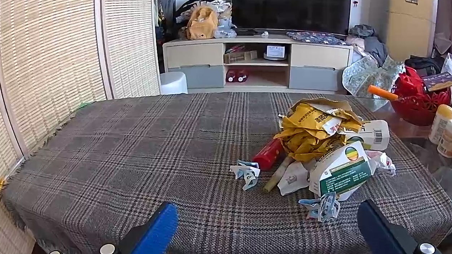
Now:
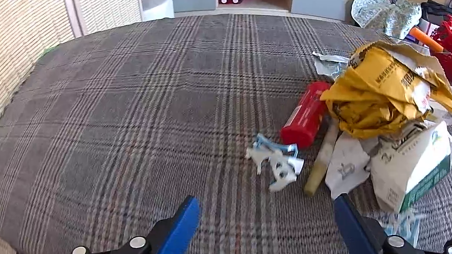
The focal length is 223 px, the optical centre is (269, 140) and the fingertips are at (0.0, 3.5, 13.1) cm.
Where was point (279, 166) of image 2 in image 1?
[247, 174]
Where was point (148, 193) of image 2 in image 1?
[171, 190]
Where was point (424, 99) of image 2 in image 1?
[332, 127]
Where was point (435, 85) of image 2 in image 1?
[345, 118]
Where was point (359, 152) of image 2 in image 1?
[301, 169]
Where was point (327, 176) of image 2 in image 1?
[279, 183]
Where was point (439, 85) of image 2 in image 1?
[348, 117]
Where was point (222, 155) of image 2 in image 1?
[217, 173]
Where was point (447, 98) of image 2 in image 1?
[355, 124]
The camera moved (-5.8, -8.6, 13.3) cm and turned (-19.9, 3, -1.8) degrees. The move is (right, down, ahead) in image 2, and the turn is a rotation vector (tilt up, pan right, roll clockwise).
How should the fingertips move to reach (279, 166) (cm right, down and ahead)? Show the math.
In image 1: (247, 174)
Lens distortion: small
Without the rotation = (247, 174) rotated by (19.9, -3, 1.8) degrees = (235, 95)
Parallax in y = 95 - 166 = -71 px
Pixels from centre = 95 - 140 = -45 px
Depth = (focal length * move down - pixels from centre * move ahead) / parallax = (223 * (-8.6) - (-45) * 13.3) / (-71) = (-1917.8 - (-598.5)) / (-71) = -1319.3 / (-71) = 18.6 cm
Right of the camera = (x - centre x) * depth / focal length = (279 - 269) * 18.6 / 223 = 0.8 cm
Down from the camera = (y - centre y) * depth / focal length = (166 - 140) * 18.6 / 223 = 2.2 cm
From the fingertips = (right, down, depth) - fingertips = (0.8, 2.2, 18.6) - (0.0, 3.5, 13.1) = (0.8, -1.3, 5.5) cm
Would the fingertips close on that exact spot? no
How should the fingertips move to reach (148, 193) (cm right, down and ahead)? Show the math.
In image 1: (171, 190)
Lens distortion: large, but it has little effect on this depth
Without the rotation = (171, 190) rotated by (19.9, -3, 1.8) degrees = (158, 109)
Parallax in y = 109 - 193 = -84 px
Pixels from centre = 109 - 140 = -31 px
Depth = (focal length * move down - pixels from centre * move ahead) / parallax = (223 * (-8.6) - (-31) * 13.3) / (-84) = (-1917.8 - (-412.3)) / (-84) = -1505.5 / (-84) = 17.9 cm
Right of the camera ≈ -11.0 cm
Down from the camera ≈ 4.9 cm
From the fingertips = (right, down, depth) - fingertips = (-11.0, 4.9, 17.9) - (0.0, 3.5, 13.1) = (-11.0, 1.4, 4.8) cm
Would the fingertips close on that exact spot? no
